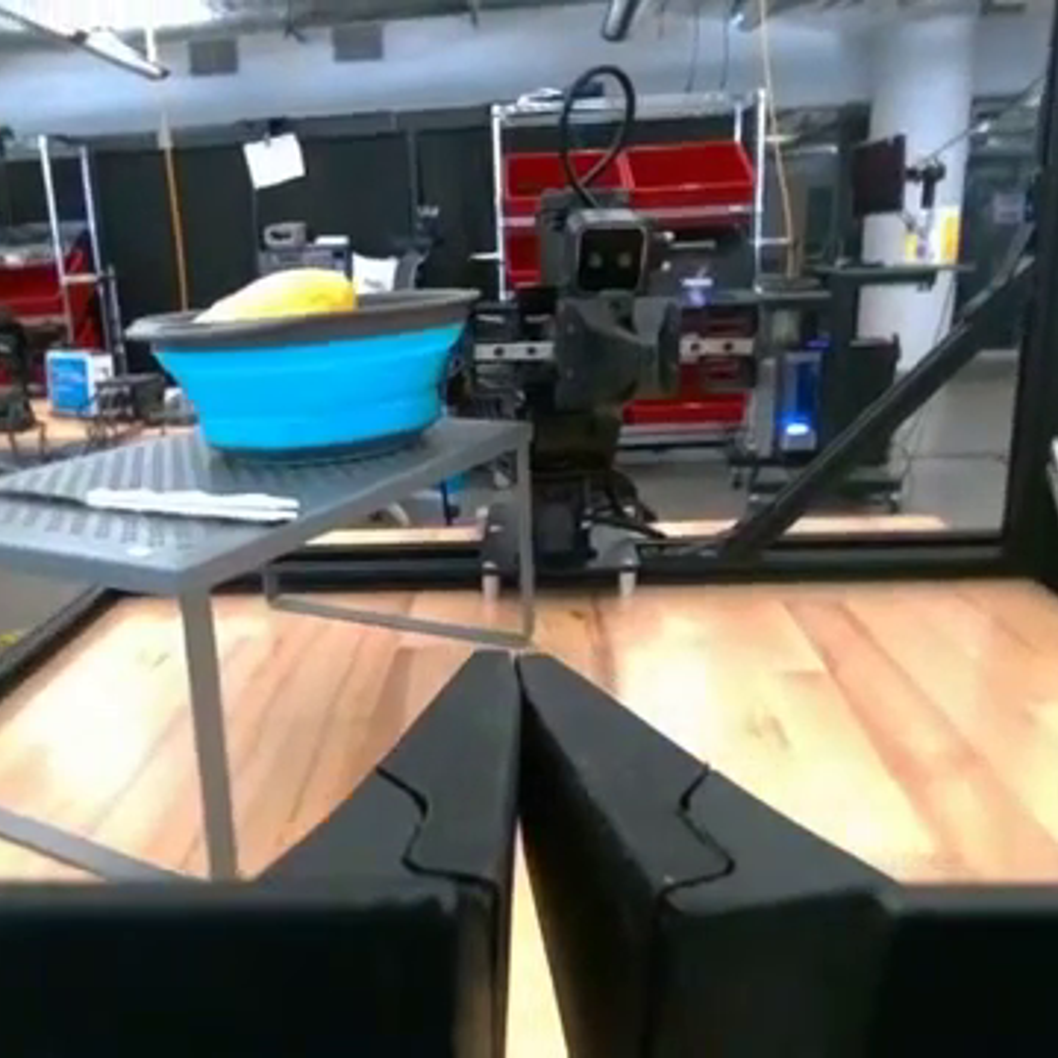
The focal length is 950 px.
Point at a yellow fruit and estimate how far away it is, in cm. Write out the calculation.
Position in the image: (315, 283)
Edge pixels: (223, 300), (354, 288)
Apparent size = sqrt((354 - 223)^2 + (300 - 288)^2) = 132 px
Actual size ≈ 7.6 cm
Distance = focal length * actual size / apparent size = 950 * 7.6 / 132 = 54.7 cm
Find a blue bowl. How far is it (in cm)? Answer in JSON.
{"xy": [310, 386], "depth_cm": 48.6}
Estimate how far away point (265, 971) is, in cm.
3.4
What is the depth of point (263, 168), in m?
4.212
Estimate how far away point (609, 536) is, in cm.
77.9
